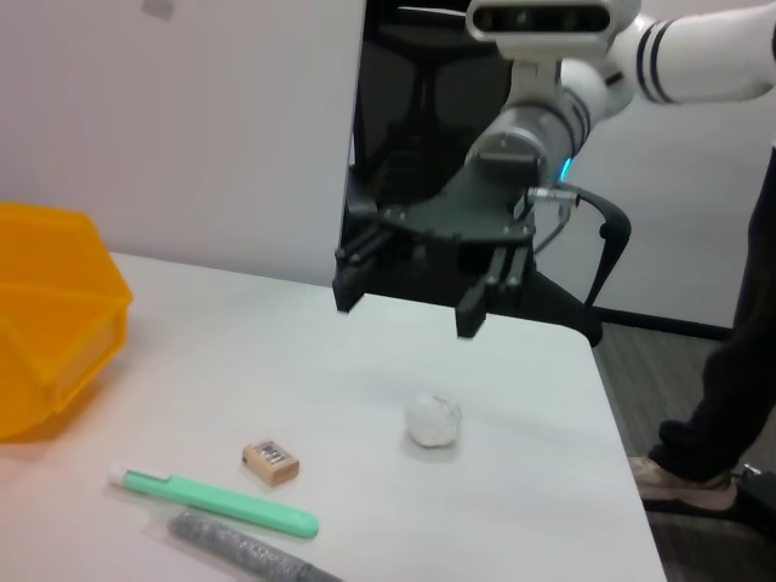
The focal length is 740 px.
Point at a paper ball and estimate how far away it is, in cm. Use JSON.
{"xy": [433, 421], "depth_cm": 51.5}
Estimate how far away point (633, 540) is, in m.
0.450
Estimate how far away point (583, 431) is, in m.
0.567
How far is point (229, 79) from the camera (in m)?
0.761
